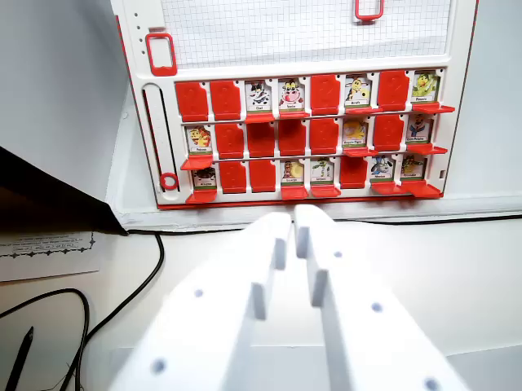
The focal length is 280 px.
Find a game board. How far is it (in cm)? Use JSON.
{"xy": [294, 142], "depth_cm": 28.3}
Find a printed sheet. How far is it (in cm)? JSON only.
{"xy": [45, 248], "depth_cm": 30.4}
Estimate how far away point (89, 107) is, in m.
0.299
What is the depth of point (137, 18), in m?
0.244
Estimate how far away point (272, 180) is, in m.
0.299
